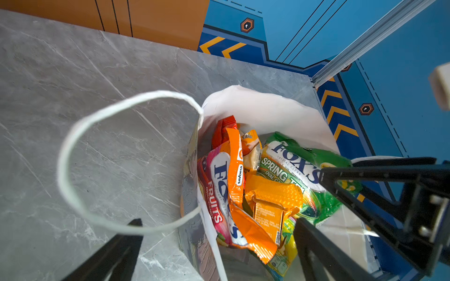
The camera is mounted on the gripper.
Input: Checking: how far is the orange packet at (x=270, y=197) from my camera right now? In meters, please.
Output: 0.203 m.
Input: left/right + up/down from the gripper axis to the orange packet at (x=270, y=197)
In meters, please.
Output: 0.065 m to the right / 0.068 m down.
